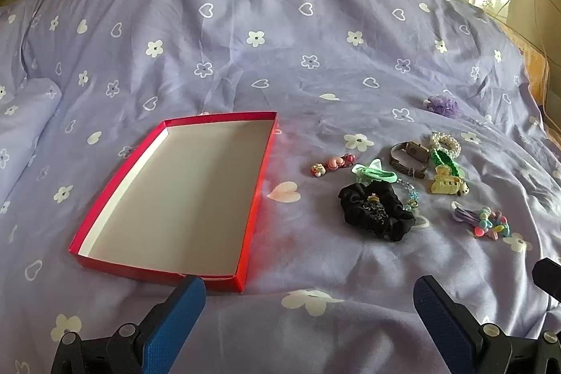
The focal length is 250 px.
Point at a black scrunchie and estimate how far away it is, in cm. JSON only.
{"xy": [389, 220], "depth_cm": 22.2}
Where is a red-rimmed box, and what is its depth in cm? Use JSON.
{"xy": [177, 211], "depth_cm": 25.4}
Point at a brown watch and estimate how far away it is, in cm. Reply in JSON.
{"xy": [414, 149], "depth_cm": 33.4}
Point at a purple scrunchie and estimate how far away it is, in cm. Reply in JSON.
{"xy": [438, 104], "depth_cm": 44.1}
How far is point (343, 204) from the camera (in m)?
0.25
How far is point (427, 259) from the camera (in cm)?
20.3
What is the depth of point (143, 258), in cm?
20.6
